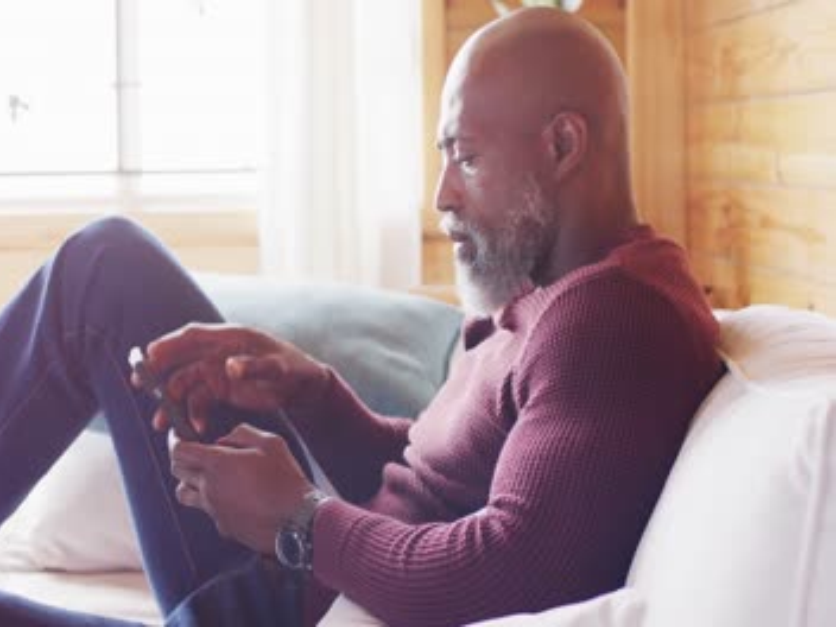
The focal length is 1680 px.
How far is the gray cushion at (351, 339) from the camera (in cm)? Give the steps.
Opposite edges: (192, 275), (461, 313)
Real size: about 37.1 cm
Apparent size = sqrt((461 - 192)^2 + (313 - 275)^2) = 272 px
Depth = focal length * real size / apparent size = 1680 * 37.1 / 272 = 229.1 cm
